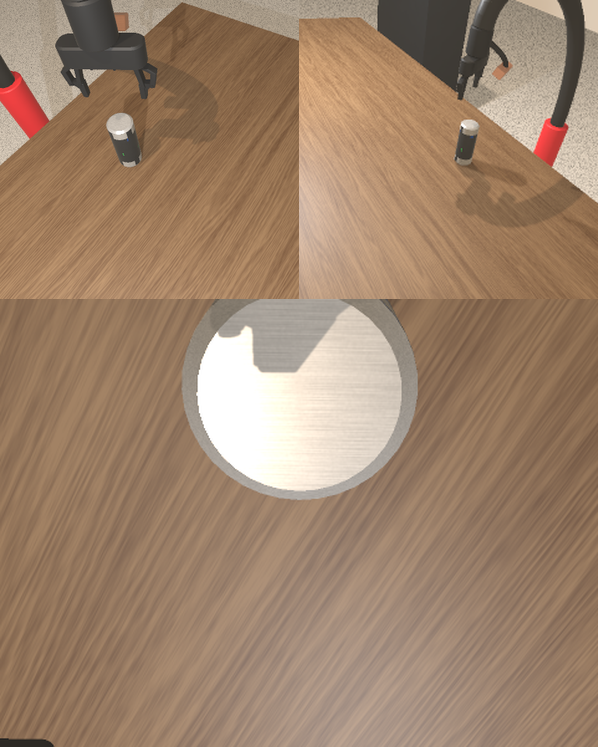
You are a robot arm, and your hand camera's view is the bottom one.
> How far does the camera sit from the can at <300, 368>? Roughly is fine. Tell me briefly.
The depth is 17 centimetres.
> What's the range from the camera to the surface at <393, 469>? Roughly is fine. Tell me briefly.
Looks like 32 centimetres.
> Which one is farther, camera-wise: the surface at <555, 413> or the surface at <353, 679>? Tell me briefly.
It's the surface at <353, 679>.
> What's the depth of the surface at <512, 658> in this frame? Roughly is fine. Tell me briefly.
The surface at <512, 658> sits about 36 centimetres away.
